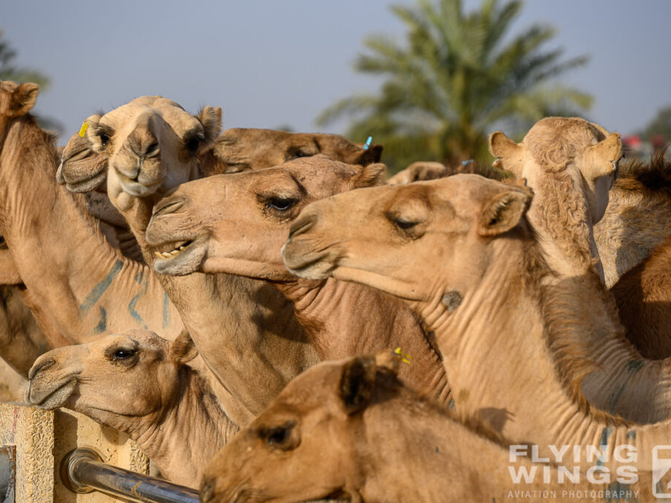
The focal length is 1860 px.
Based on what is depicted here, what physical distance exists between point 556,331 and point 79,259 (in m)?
5.98

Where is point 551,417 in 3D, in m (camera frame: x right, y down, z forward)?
(0.71, 0.55, 6.09)

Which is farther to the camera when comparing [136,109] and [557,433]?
[136,109]

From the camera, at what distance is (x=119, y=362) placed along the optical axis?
938cm

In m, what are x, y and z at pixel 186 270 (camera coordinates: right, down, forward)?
(-0.62, 0.08, 7.72)

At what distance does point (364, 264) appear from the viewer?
6512mm

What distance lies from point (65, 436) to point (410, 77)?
36549 mm

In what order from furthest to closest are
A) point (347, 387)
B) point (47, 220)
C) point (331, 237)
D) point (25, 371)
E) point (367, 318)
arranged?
point (25, 371), point (47, 220), point (367, 318), point (331, 237), point (347, 387)

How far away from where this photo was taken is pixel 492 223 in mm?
6278

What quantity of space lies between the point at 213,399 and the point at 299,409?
182 inches

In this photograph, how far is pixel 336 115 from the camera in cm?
4653

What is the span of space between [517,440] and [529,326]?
44cm

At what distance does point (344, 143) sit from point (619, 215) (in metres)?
2.22

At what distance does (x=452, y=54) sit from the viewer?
44.8m

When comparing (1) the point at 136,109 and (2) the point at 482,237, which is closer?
(2) the point at 482,237

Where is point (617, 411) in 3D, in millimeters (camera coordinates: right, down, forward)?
(1106, 627, 7287)

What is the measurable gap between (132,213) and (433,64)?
35443mm

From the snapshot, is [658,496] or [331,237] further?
[331,237]

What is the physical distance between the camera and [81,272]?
12.0m

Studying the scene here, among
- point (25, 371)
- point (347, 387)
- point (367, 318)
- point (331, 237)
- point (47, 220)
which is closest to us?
point (347, 387)

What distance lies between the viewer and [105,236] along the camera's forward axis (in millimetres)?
12592

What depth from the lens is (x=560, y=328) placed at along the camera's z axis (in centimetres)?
662

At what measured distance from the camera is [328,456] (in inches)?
214
